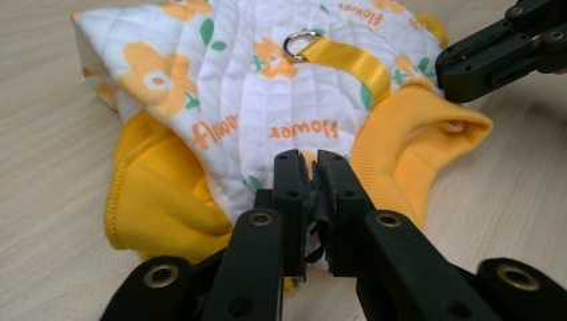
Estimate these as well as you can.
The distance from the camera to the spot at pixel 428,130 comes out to 0.152 m.
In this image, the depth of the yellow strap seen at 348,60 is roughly 0.136 m.
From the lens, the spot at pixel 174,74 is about 0.101 m away.
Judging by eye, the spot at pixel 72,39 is 0.168 m from the camera.
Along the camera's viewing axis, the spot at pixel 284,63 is 0.146 m out.
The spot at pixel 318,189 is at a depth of 0.088 m.
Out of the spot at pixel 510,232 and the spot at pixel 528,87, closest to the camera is the spot at pixel 510,232.
